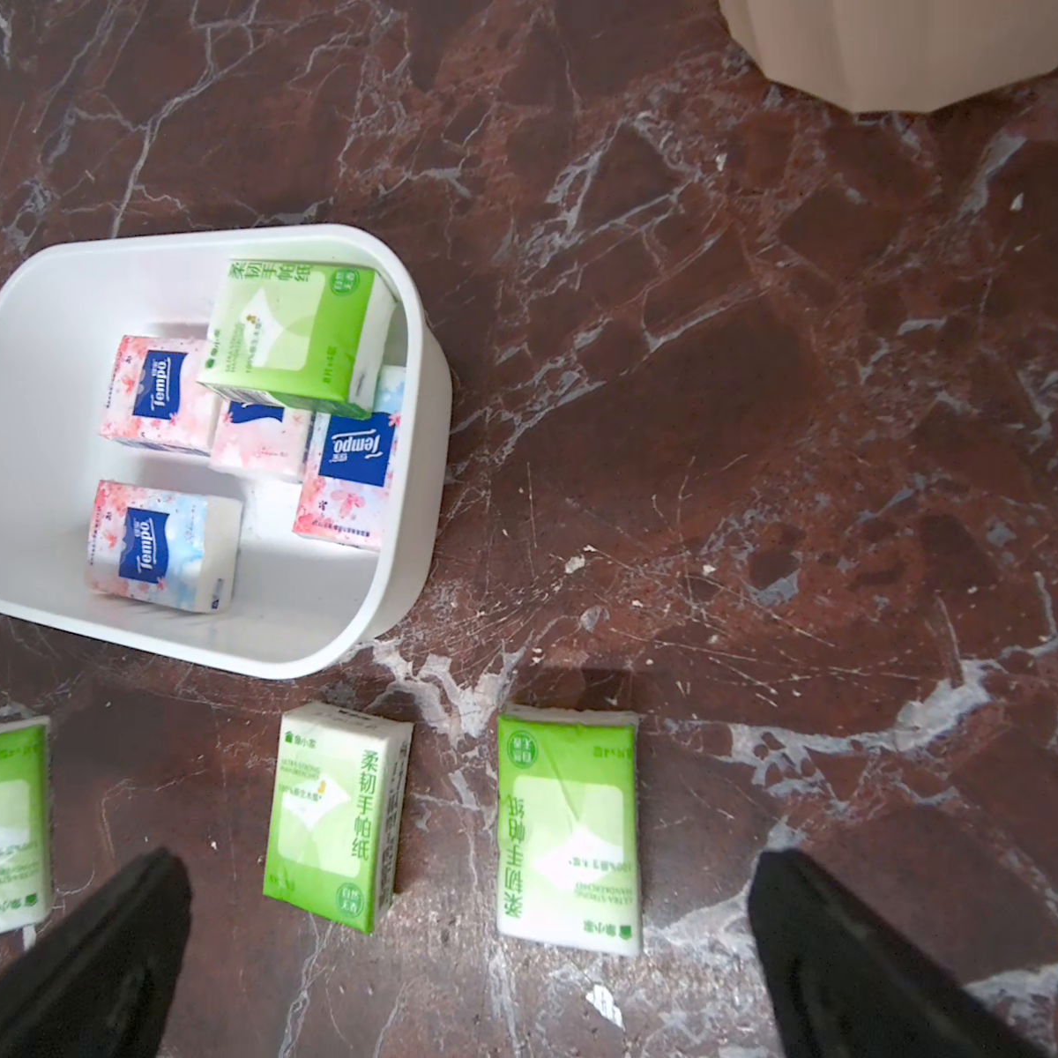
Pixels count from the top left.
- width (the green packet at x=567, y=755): 0.050 m
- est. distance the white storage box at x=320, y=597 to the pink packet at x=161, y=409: 0.118 m
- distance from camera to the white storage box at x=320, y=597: 0.285 m
